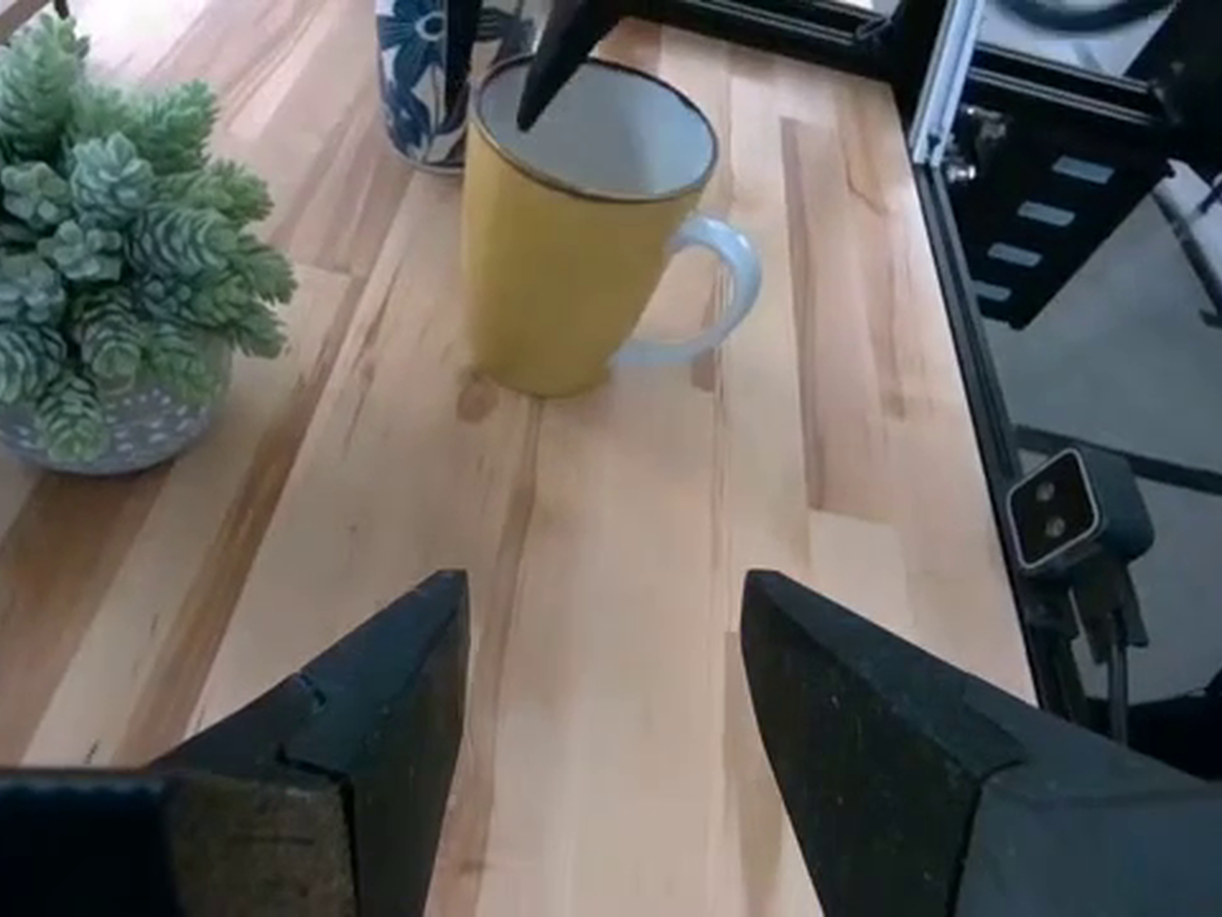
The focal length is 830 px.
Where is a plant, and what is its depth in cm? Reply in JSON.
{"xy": [24, 281], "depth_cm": 21.7}
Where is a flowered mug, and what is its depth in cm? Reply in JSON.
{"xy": [426, 62], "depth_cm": 40.8}
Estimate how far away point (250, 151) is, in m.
0.45
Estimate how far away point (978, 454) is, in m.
0.41
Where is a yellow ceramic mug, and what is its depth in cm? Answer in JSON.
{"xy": [563, 276], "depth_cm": 31.6}
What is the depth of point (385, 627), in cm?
8.6
